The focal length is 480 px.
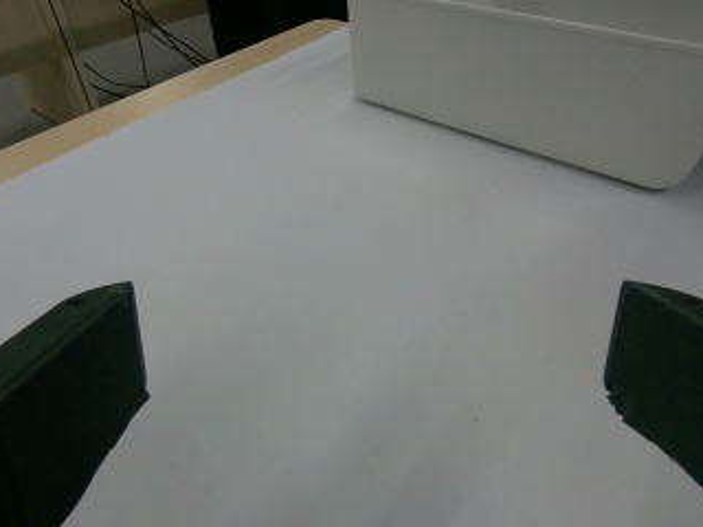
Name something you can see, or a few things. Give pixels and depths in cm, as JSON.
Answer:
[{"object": "bin", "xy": [552, 99], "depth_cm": 32.3}]

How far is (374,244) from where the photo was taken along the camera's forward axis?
0.288 metres

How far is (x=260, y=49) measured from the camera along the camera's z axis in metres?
0.556

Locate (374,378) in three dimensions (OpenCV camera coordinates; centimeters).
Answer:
(1.0, 5.3, 21.9)

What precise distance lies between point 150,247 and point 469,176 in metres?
0.221

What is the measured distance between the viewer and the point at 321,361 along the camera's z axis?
226 millimetres

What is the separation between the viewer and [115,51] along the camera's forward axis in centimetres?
182.5

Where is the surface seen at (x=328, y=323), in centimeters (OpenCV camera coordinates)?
(-1.2, 3.1, 24.3)

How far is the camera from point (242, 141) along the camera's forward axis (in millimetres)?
379

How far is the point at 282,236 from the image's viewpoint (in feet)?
0.960

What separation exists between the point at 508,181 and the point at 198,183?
8.65 inches

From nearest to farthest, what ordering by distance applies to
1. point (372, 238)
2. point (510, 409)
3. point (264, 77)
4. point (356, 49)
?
point (510, 409), point (372, 238), point (356, 49), point (264, 77)

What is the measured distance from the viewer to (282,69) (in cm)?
49.1

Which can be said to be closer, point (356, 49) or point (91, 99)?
point (356, 49)

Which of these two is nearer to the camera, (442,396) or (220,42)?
(442,396)

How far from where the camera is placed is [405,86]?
1.257ft

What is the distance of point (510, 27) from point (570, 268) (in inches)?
6.33

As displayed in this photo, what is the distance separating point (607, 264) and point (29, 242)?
347 millimetres
